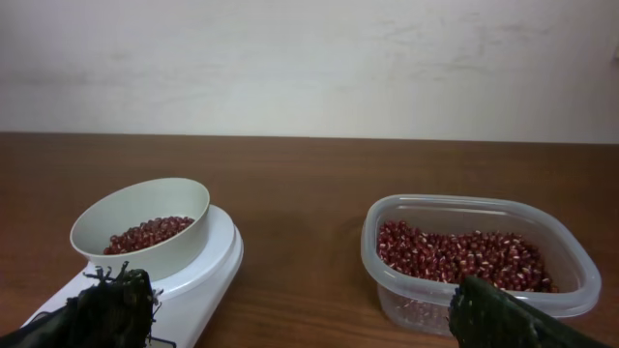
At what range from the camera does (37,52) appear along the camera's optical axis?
0.675m

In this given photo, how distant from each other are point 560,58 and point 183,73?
0.661 m

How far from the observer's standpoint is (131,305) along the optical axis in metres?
0.084

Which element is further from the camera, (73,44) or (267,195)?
(73,44)

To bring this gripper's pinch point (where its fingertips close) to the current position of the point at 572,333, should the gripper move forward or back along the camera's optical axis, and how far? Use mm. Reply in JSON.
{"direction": "back", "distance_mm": 34}

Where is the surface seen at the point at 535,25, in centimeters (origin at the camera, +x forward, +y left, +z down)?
(47.1, -34.6, -22.3)

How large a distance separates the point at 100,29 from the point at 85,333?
0.736m

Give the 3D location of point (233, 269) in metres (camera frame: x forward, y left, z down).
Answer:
(0.310, 0.072, 0.095)

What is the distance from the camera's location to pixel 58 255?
37.3cm

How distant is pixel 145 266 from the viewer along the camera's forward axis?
0.253 m

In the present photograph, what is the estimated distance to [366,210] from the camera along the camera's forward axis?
413 millimetres

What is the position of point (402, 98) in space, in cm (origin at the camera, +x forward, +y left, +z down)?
(56.5, -17.3, -13.5)

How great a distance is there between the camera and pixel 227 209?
1.429 ft

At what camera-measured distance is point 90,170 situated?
0.573 metres

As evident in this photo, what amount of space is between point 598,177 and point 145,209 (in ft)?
1.984

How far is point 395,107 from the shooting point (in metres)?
0.576

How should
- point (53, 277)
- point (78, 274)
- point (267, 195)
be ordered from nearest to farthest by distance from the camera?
point (78, 274)
point (53, 277)
point (267, 195)

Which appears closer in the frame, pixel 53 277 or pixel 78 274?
pixel 78 274

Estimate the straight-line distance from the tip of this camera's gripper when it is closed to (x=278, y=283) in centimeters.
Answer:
23.6

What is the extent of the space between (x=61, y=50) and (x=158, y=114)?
236mm

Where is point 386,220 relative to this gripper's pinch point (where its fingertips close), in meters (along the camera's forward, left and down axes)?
(0.206, -0.076, 0.011)

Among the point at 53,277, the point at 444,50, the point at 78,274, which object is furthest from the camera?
the point at 444,50

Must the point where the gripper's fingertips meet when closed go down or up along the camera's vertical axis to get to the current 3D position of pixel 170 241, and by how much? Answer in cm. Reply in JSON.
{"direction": "down", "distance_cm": 2.1}

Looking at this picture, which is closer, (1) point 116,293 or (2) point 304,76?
(1) point 116,293

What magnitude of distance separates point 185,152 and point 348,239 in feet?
1.303

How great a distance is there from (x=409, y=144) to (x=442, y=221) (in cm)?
30.2

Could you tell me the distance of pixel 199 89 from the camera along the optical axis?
64.0 centimetres
